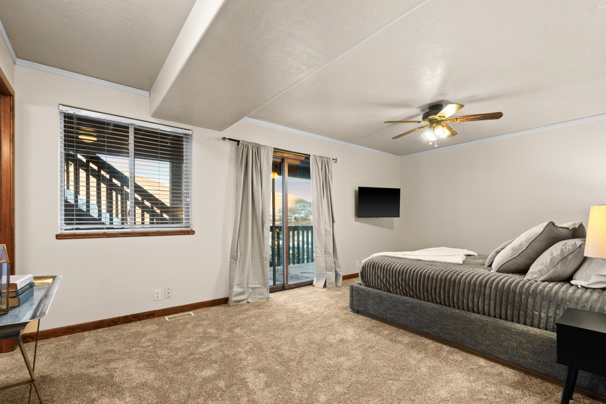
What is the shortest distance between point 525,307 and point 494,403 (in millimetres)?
759

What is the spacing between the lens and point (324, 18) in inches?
68.8

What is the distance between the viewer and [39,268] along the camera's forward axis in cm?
264

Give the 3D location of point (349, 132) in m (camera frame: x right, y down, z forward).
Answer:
(0.74, -1.11, 4.88)

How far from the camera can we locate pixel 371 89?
3.28 metres

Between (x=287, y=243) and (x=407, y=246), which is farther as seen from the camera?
(x=407, y=246)

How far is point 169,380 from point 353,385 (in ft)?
4.18

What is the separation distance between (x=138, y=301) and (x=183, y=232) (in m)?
0.88

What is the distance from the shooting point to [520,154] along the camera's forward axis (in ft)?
15.7

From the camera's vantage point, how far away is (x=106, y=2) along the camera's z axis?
1.96 m

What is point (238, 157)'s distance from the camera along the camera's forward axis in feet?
13.2

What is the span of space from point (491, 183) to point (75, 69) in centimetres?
587

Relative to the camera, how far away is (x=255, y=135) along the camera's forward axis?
4.26m

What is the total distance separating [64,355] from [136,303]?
0.84 metres

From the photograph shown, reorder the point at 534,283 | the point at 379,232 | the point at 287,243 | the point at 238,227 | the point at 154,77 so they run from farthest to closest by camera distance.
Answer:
the point at 379,232 → the point at 287,243 → the point at 238,227 → the point at 154,77 → the point at 534,283

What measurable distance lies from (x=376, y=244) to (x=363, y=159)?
1.71 metres

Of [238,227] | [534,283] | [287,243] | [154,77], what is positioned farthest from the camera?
[287,243]

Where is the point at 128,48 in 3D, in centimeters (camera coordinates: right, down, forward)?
(-146, -128, 247)

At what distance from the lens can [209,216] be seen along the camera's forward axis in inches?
148

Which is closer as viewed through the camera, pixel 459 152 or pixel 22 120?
pixel 22 120

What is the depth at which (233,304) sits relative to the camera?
378 cm

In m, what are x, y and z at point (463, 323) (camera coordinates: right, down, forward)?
(1.32, 1.01, 2.49)

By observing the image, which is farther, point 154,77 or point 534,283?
point 154,77
